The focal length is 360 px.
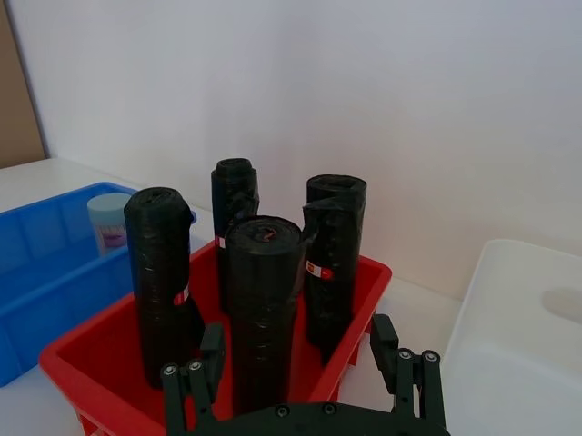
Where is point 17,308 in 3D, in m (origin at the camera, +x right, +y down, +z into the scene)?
(-0.209, 0.069, 0.273)

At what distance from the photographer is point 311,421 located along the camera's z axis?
10.8 cm

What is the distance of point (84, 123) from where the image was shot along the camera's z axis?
675 millimetres

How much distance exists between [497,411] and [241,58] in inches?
17.94

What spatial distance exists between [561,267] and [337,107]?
26.6 centimetres

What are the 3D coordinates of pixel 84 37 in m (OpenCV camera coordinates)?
(-0.340, -0.300, 0.587)

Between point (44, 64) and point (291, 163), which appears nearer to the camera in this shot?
point (291, 163)

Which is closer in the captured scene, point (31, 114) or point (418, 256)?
point (418, 256)

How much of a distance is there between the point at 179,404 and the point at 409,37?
0.362 metres

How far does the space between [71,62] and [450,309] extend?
0.718 metres

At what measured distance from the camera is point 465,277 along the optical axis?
1.328 feet

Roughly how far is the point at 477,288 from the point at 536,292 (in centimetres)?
5.9

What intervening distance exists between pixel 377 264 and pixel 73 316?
286 millimetres

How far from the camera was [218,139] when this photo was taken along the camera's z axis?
1.709 ft

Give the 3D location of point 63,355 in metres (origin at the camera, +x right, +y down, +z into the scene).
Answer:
(-0.151, 0.092, 0.237)

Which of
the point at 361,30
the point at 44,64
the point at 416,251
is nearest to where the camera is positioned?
the point at 361,30

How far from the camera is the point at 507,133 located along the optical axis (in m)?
0.331

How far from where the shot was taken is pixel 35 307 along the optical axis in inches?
11.28

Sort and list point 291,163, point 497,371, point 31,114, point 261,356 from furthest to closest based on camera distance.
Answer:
point 31,114
point 291,163
point 497,371
point 261,356

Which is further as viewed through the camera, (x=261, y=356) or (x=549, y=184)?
(x=549, y=184)

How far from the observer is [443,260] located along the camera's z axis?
16.18 inches

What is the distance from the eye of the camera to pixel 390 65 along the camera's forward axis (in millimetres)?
364

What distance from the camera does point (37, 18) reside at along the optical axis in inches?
24.68
